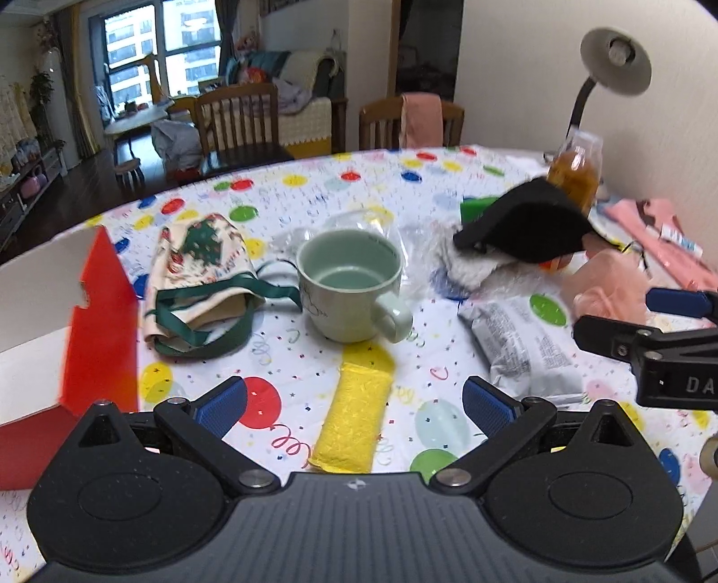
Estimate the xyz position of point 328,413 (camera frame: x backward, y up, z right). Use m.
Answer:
(-0.234, -0.082, -0.019)

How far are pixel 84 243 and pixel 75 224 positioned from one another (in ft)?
8.25

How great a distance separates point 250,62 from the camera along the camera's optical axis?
296.3 centimetres

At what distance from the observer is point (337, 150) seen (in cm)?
195.7

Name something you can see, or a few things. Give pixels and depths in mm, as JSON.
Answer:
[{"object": "table", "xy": [314, 372], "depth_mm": 275}]

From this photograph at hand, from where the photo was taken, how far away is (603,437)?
0.223 feet

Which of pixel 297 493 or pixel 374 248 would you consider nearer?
pixel 297 493

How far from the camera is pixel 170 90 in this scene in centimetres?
335.3

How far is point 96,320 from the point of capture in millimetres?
202

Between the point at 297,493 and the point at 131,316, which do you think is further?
the point at 131,316

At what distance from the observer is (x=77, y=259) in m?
0.26

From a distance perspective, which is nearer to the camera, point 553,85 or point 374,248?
point 374,248

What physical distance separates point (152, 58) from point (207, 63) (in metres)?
0.79

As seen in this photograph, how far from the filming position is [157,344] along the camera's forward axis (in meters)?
0.27

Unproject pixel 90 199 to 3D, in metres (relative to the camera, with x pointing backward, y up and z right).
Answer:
(-2.157, 0.873, -2.311)

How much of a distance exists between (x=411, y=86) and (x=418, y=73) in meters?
0.22

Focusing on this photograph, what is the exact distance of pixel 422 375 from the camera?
0.28 meters

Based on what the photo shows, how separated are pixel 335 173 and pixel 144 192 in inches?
92.16
